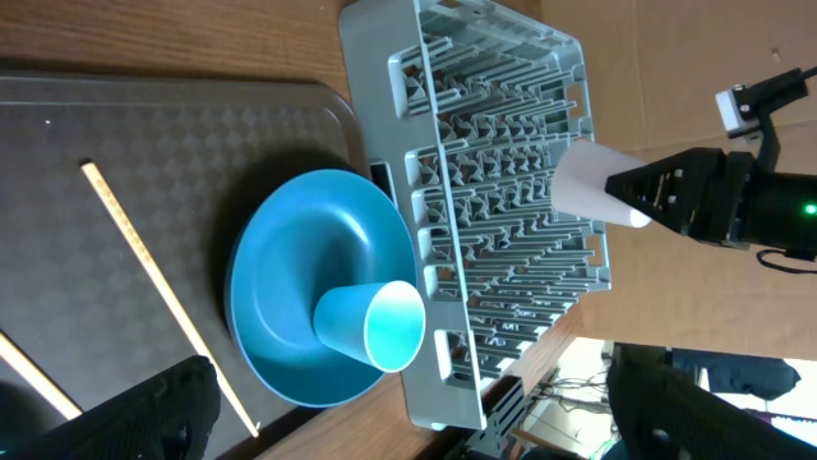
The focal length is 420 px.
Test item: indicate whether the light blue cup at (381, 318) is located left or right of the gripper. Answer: left
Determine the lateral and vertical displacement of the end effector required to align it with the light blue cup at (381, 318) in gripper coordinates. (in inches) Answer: 1.1 inches to the left, 6.8 inches down
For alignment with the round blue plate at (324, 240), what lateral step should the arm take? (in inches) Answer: 3.3 inches to the left
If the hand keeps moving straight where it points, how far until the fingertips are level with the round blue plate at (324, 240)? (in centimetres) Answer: about 28.6 centimetres
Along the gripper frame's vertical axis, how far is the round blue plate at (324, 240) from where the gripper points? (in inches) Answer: 4.5 inches down
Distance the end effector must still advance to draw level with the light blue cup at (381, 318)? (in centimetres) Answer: about 24.3 centimetres
